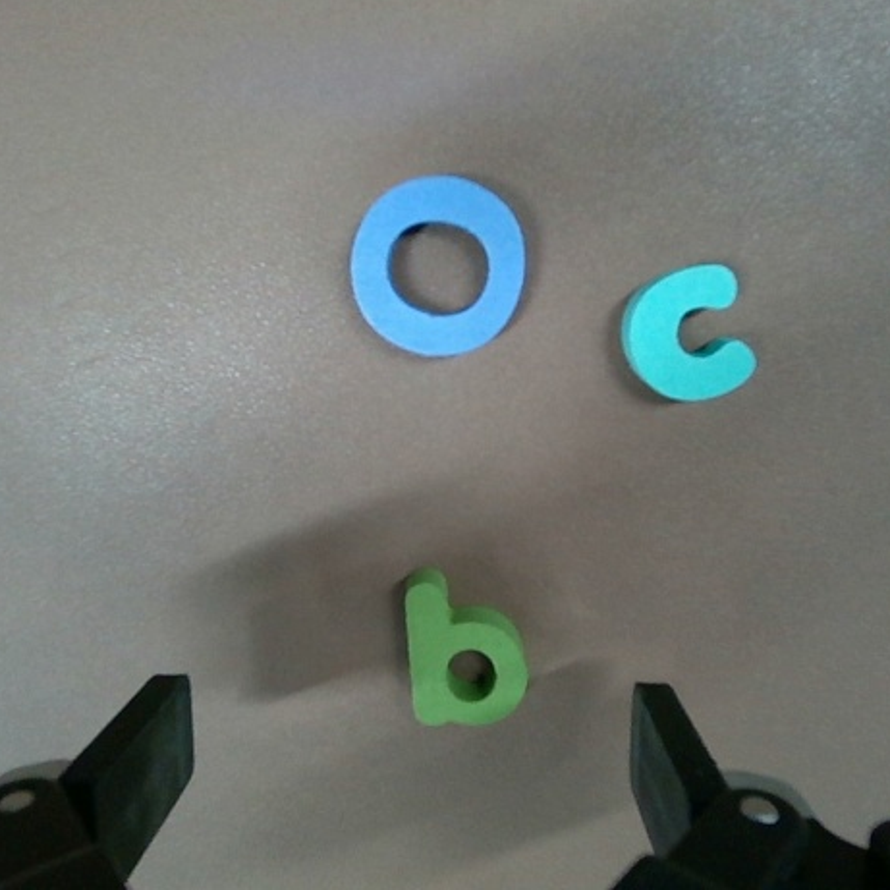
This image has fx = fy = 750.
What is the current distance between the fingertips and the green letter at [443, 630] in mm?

around 25mm

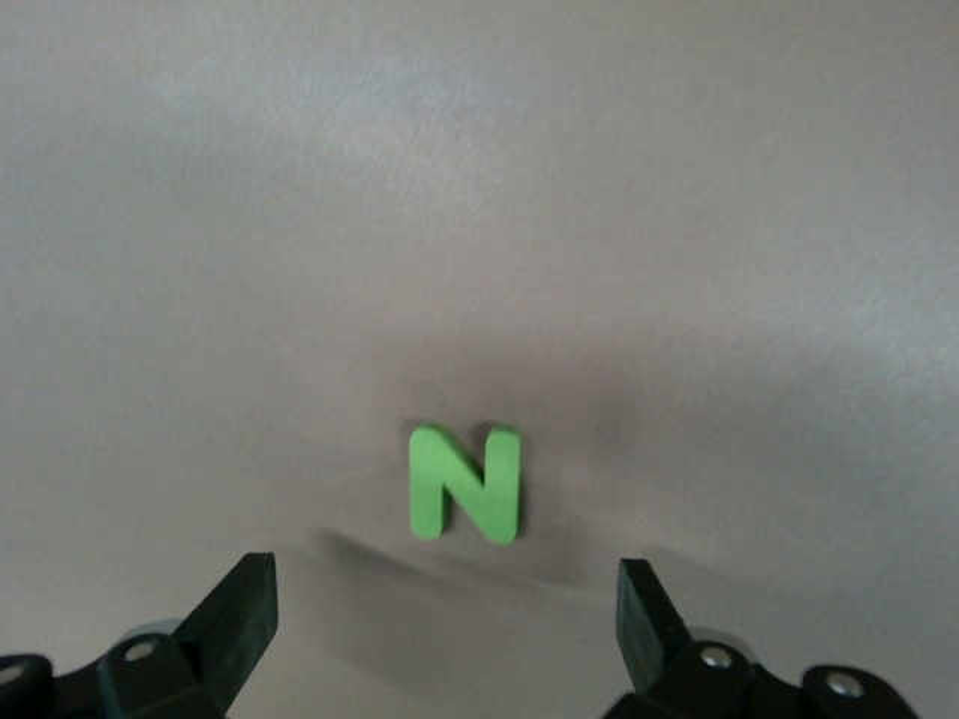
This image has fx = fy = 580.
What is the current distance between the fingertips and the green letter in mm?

around 34mm

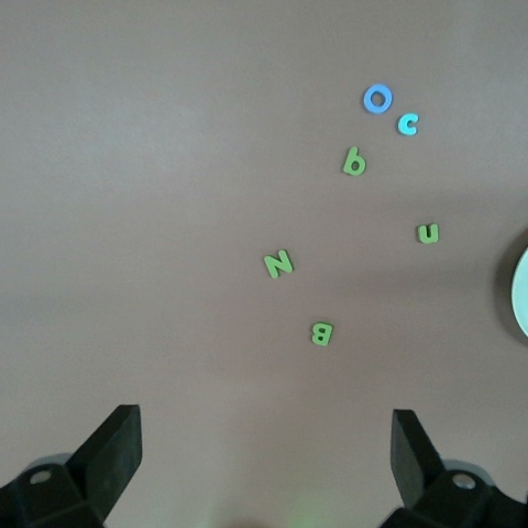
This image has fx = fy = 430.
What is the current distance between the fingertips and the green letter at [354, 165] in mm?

around 431mm

